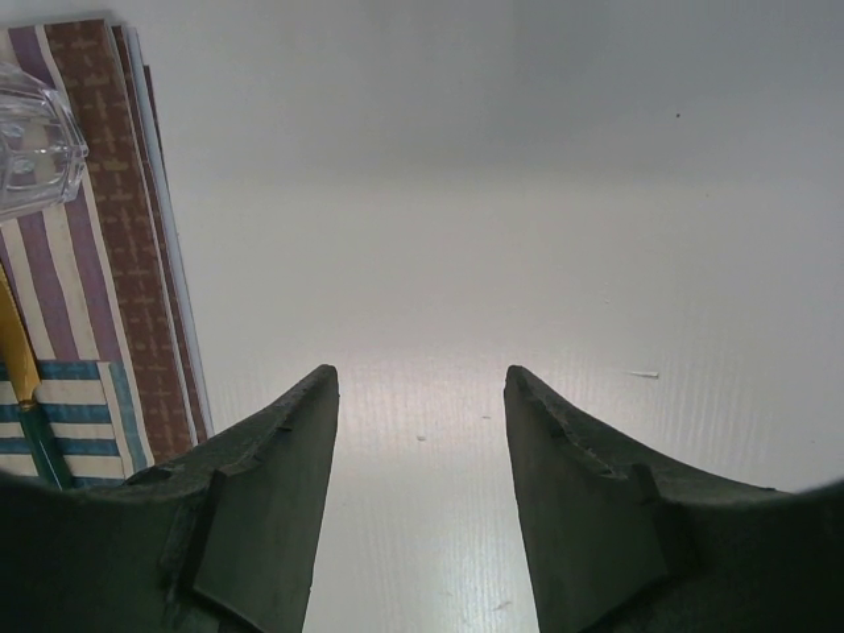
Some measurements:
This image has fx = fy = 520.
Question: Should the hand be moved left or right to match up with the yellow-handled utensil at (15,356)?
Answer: left

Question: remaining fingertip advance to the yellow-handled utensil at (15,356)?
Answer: 74 millimeters

